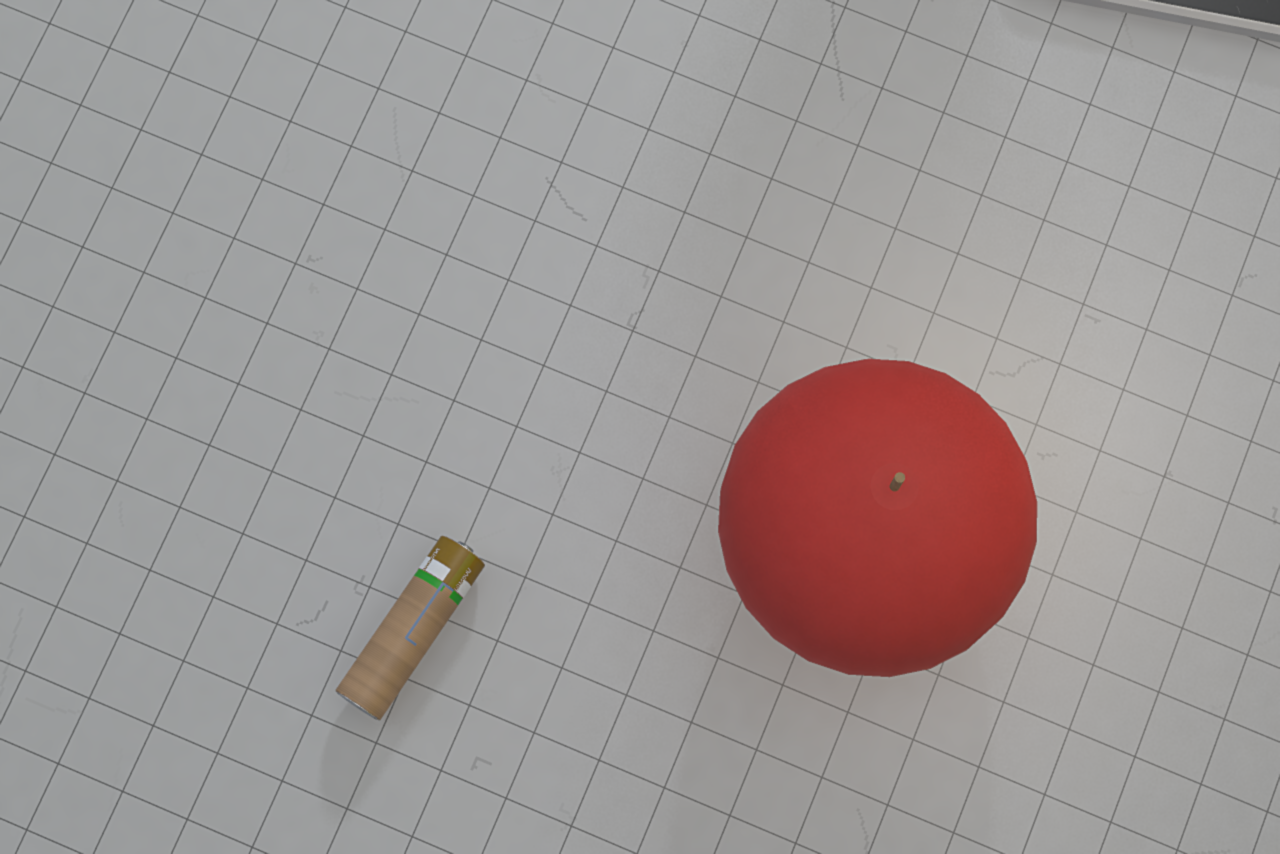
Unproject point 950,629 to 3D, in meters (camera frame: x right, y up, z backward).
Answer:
(0.076, -0.050, -0.595)

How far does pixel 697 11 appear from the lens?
693mm

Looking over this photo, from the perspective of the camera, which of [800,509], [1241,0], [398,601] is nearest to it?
[800,509]

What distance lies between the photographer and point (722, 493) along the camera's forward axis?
616mm

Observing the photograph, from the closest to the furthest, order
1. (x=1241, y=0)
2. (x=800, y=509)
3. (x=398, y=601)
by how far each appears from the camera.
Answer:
1. (x=800, y=509)
2. (x=398, y=601)
3. (x=1241, y=0)

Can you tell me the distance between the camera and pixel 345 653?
648mm

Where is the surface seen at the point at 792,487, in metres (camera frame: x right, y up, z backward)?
(0.037, -0.015, -0.590)

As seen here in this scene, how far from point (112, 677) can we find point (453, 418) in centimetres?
11.4

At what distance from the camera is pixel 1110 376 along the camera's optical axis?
670 mm

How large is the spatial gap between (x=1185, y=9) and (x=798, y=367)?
0.152 metres

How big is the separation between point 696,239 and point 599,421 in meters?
0.059

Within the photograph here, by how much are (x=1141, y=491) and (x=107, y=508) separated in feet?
0.922

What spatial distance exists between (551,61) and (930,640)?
20.6cm

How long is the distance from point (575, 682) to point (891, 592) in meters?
0.104

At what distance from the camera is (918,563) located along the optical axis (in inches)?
22.99

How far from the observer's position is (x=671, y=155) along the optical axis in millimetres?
682

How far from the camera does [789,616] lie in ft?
1.963

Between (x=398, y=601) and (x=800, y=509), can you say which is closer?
(x=800, y=509)

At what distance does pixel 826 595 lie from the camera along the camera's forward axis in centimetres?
58.9

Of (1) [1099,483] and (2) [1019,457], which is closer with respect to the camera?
(2) [1019,457]

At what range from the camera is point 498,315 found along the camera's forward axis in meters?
0.671

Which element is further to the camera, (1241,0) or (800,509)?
(1241,0)

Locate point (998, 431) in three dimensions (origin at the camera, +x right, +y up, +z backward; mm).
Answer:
(89, -1, -603)
